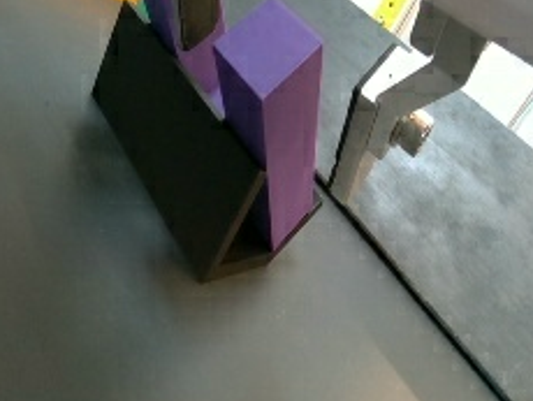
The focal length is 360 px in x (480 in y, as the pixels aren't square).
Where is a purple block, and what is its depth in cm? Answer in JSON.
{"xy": [269, 66], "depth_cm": 13.1}
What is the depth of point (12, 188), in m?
0.134
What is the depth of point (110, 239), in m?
0.147
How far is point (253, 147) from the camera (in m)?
0.150
